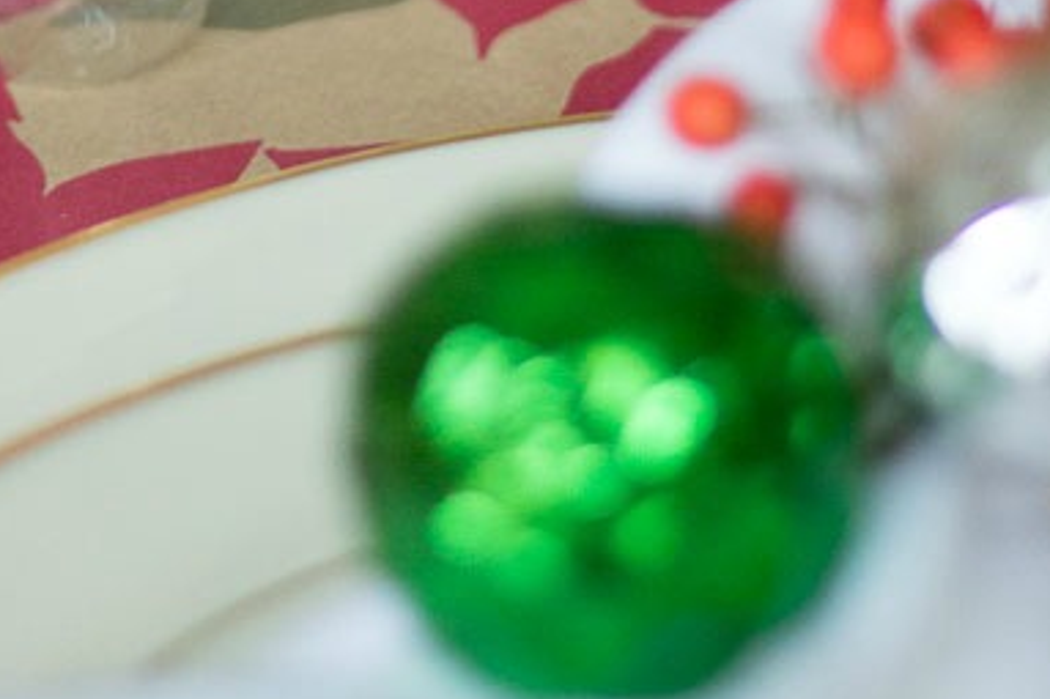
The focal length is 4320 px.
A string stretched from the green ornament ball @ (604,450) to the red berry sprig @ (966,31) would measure six centimetres.
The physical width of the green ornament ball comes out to five centimetres.
